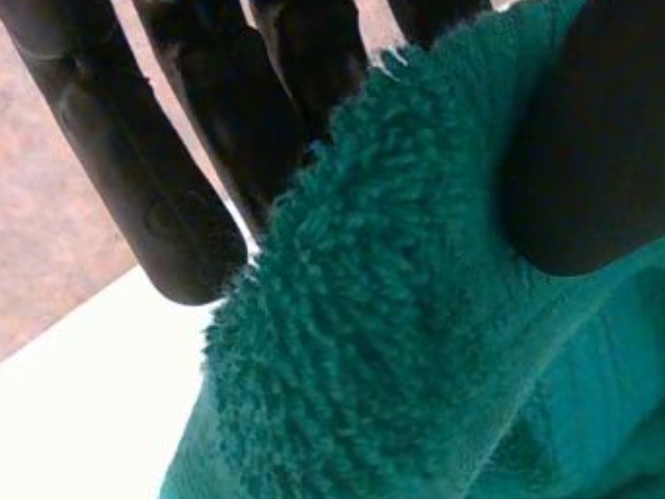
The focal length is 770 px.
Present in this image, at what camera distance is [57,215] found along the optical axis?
2.163 ft

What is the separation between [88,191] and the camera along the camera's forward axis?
0.662m

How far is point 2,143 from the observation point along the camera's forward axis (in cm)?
63.4

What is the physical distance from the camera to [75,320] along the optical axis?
25.46 inches

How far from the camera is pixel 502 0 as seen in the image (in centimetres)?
73.5

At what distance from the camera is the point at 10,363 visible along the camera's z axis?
0.641 m

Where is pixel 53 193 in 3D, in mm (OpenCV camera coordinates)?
(-228, -45, 654)

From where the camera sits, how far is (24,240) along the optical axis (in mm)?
656

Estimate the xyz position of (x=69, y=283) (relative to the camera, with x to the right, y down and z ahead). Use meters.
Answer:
(-0.224, 0.030, 0.674)

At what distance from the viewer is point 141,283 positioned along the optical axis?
25.44 inches

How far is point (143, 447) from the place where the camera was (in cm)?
45.5
